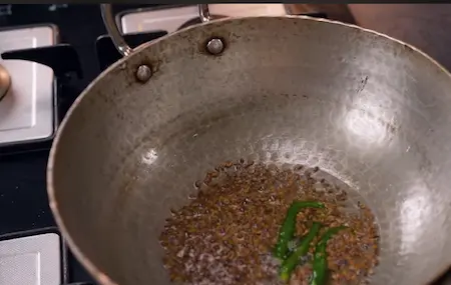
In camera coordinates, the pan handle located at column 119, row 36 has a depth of 29 inches.
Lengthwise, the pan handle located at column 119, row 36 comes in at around 3 inches.
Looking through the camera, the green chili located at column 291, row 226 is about 27 inches away.
